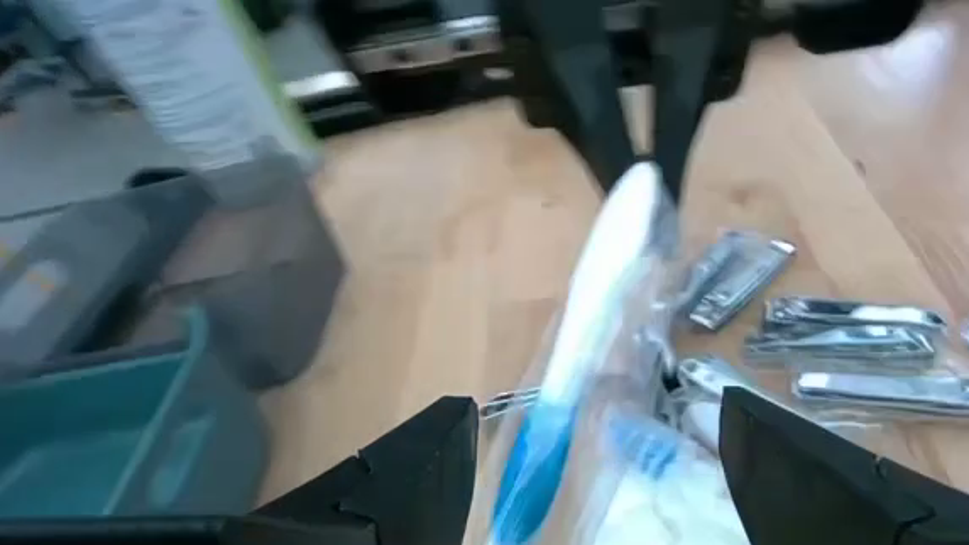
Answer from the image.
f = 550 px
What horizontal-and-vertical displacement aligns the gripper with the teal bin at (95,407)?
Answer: left 0.268 metres, down 0.102 metres
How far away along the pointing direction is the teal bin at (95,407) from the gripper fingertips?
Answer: 0.175 metres
